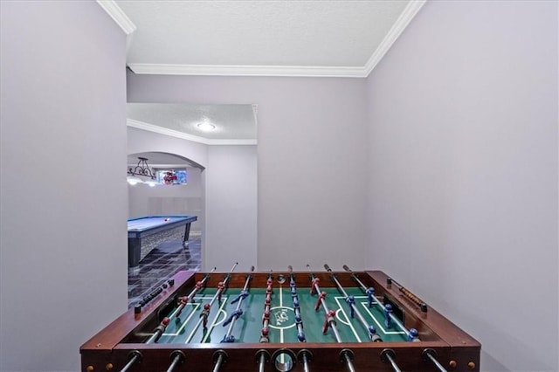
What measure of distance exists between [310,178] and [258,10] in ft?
4.76

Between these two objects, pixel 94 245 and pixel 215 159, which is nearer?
pixel 94 245

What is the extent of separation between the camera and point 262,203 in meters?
2.33

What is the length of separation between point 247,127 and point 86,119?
206cm

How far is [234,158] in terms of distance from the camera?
13.3ft

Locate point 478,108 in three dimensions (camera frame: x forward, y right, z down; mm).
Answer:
(1038, 903, -351)

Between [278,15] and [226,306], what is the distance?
1905 millimetres

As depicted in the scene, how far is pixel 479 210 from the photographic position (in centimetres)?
102

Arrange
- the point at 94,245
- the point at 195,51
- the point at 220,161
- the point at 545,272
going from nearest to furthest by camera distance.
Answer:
the point at 545,272 < the point at 94,245 < the point at 195,51 < the point at 220,161

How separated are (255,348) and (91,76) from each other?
180cm

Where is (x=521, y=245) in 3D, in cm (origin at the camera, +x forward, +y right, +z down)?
(84, 90, 22)

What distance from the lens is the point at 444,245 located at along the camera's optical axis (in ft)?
4.07

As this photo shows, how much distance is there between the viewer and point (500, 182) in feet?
3.05

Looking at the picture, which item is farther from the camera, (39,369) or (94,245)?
(94,245)

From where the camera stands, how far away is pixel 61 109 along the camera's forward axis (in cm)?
123

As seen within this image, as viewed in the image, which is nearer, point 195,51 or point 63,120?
point 63,120

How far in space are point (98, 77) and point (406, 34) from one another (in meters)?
2.13

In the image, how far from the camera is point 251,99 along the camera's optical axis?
2.33 metres

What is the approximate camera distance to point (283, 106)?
2.34m

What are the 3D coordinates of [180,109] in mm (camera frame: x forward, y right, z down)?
(2637, -1144, -882)

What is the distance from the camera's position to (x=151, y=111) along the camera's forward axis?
271 centimetres

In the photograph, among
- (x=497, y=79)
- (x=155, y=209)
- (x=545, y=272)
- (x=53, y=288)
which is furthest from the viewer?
(x=155, y=209)

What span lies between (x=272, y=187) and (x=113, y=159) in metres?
1.33
